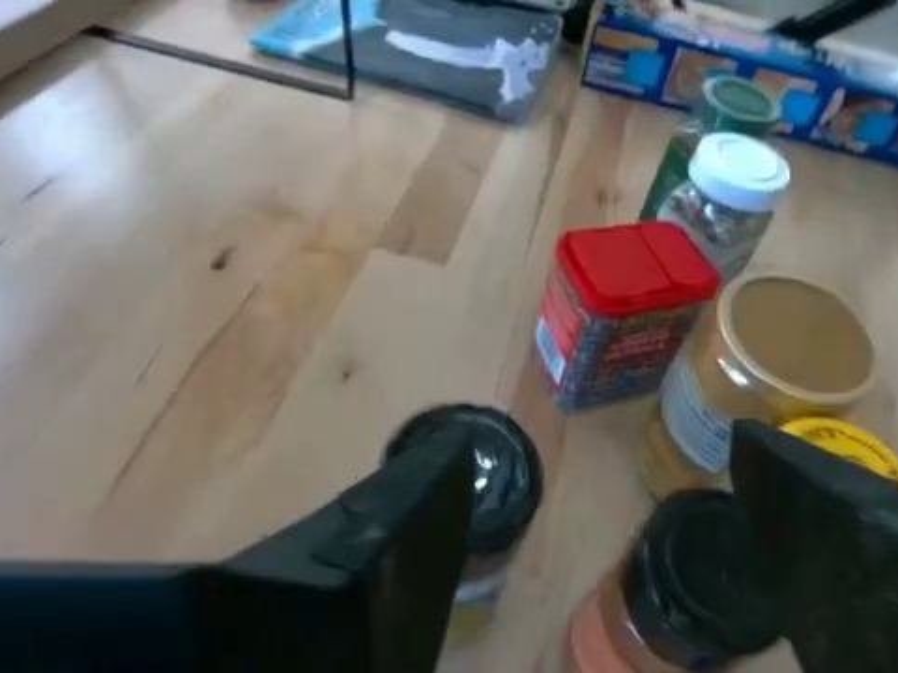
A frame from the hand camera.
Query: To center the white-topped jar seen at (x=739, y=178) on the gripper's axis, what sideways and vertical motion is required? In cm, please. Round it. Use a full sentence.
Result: To center the white-topped jar seen at (x=739, y=178) on the tool axis, the gripper moves 8 centimeters to the right and 3 centimeters up.
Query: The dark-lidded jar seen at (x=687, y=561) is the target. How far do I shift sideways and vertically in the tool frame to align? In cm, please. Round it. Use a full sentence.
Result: The alignment correction needed for the dark-lidded jar seen at (x=687, y=561) in the gripper's own frame is 3 centimeters to the right and 5 centimeters down.
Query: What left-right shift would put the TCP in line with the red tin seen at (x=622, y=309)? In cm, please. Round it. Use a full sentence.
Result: The arm's lateral step to align the jaws with the red tin seen at (x=622, y=309) is 2 centimeters to the right.
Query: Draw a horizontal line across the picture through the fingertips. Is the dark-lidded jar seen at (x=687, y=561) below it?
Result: Yes.
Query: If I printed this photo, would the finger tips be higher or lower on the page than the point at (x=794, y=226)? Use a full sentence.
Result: In the photo, the finger tips appear lower than the point at (x=794, y=226).
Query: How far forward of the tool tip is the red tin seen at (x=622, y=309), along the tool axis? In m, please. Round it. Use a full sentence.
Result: The approach depth from the fingertips to the red tin seen at (x=622, y=309) is about 0.14 meters.
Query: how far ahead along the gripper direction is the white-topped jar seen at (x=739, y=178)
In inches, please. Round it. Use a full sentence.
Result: The gripper's remaining advance to be level with the white-topped jar seen at (x=739, y=178) is 7 inches.
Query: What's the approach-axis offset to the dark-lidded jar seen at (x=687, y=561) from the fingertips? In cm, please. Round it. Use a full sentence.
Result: The along-axis distance from the fingertips to the dark-lidded jar seen at (x=687, y=561) works out to 3 centimeters.
